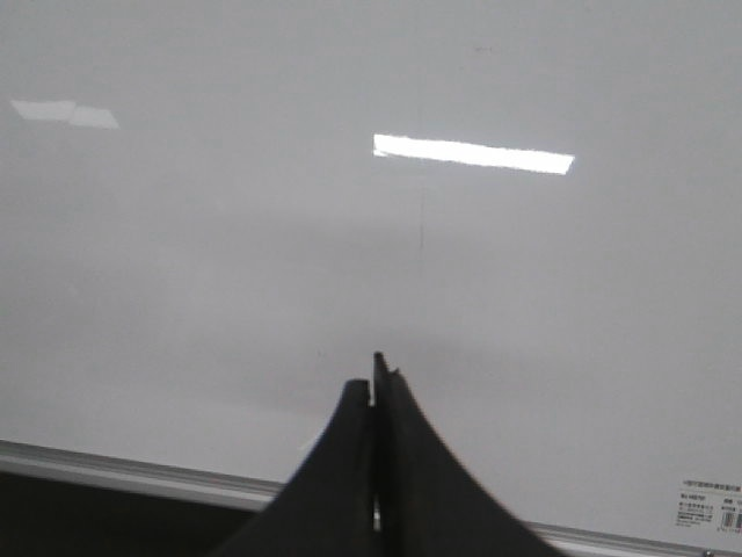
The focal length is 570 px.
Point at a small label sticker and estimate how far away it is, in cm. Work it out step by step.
Location: (710, 511)
Opposite edges: (708, 527), (713, 482)
Size in the image = sqrt((713 - 708)**2 + (527 - 482)**2) = 45 px
Real size ~ 2.8 cm
Depth = focal length * real size / size in the image = 570 * 2.8 / 45 = 35.5 cm
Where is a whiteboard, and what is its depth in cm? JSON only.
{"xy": [233, 257], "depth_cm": 32.5}
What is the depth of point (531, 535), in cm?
6.4
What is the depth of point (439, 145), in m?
0.31
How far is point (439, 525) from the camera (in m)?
0.07
